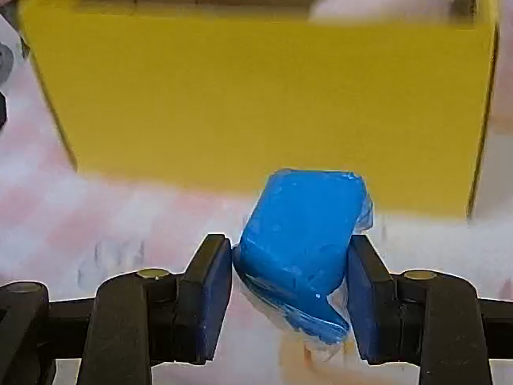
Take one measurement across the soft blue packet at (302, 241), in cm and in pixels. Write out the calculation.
Actual span: about 3.9 cm
Edges: (286, 325), (317, 171)
Span in the image = sqrt((317 - 286)^2 + (325 - 171)^2) = 157 px
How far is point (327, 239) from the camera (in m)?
0.133
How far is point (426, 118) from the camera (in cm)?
26.1
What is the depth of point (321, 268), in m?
0.127
